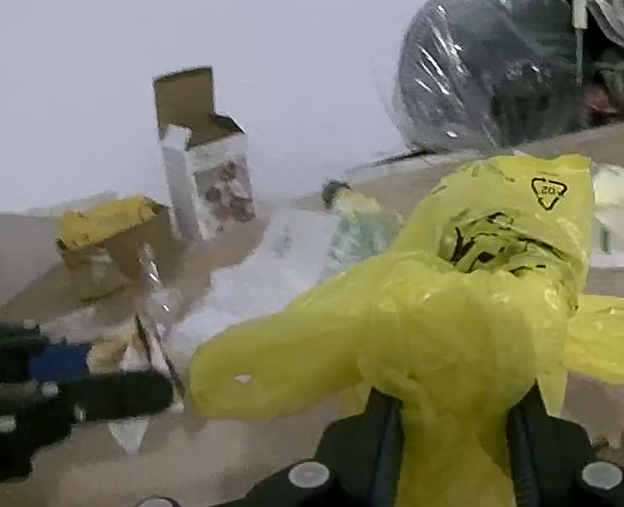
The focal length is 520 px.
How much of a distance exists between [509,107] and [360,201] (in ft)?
1.730

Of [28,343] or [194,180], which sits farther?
[194,180]

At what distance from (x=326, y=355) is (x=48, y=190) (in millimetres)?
918

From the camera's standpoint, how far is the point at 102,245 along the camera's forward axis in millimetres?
607

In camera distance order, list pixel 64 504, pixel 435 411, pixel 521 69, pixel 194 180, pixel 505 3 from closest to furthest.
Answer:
pixel 435 411, pixel 64 504, pixel 194 180, pixel 521 69, pixel 505 3

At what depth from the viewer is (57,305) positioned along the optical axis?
1.952 ft

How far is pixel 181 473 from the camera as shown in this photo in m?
0.276

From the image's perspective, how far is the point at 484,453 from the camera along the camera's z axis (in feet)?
0.336

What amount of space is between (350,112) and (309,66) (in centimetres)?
12.6

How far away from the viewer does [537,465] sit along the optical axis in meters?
0.079

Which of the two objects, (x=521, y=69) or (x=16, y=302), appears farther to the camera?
(x=521, y=69)

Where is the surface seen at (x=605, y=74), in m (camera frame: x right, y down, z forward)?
(0.579, -0.373, 0.877)

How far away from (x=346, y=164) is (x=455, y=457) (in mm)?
956

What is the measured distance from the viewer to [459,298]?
104 mm

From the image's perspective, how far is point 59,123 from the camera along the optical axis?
844 mm

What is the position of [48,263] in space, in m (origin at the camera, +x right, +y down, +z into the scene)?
(-0.411, 0.017, 0.717)

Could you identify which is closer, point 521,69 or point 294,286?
point 294,286

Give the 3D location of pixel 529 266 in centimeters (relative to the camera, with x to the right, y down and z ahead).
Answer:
(5.3, 0.3, 11.8)

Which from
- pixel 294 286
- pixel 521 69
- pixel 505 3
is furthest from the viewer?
pixel 505 3

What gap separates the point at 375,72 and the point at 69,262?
69.0cm

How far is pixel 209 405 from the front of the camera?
13.6 centimetres

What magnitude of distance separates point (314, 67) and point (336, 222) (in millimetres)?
615

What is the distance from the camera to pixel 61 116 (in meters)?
0.843
